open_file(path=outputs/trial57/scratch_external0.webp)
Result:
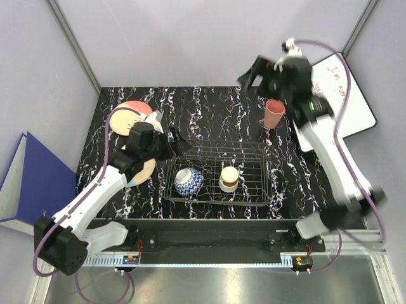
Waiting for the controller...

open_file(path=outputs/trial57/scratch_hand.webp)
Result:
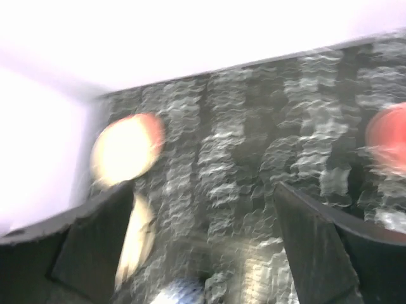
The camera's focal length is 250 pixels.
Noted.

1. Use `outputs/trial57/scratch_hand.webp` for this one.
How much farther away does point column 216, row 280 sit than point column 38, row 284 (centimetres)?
roughly 45.2 centimetres
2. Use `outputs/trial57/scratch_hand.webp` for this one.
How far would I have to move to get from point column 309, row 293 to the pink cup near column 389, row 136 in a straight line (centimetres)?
roughly 44.7 centimetres
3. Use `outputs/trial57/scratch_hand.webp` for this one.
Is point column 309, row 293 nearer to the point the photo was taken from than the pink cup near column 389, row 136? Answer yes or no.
yes
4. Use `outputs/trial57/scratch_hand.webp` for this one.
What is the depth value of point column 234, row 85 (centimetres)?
roughly 65.5 centimetres
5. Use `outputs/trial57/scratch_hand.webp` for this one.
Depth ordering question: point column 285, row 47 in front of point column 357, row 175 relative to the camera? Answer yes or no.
no
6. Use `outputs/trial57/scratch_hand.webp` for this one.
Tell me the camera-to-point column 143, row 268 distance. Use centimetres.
roughly 62.5 centimetres
